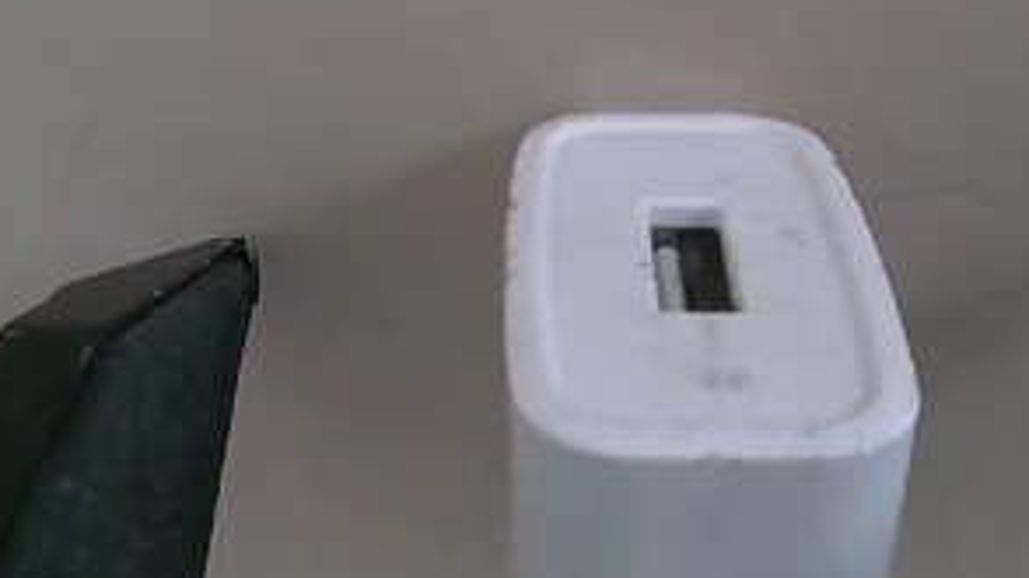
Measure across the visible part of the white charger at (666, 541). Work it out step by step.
Physical size ≈ 2.3 cm
Opposite edges: (512, 541), (894, 541)
Apparent size = 894 - 512 = 382 px
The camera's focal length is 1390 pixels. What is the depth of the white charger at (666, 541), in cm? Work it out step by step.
Distance from the camera = focal length * physical size / apparent size = 1390 * 2.3 / 382 = 8.4 cm
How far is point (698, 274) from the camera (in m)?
0.093
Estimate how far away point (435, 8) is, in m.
0.102
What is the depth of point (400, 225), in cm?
10.9
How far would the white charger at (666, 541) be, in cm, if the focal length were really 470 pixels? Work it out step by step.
Distance from the camera = focal length * physical size / apparent size = 470 * 2.3 / 382 = 2.8 cm
